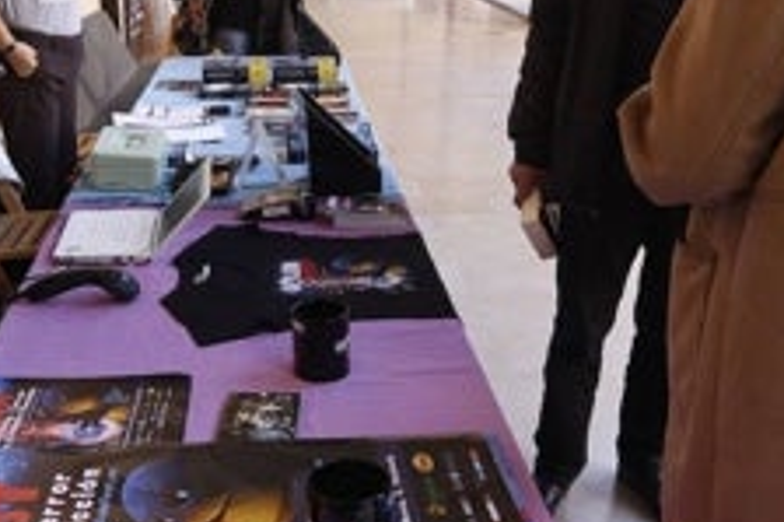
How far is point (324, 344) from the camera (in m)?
1.524
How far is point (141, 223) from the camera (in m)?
2.176
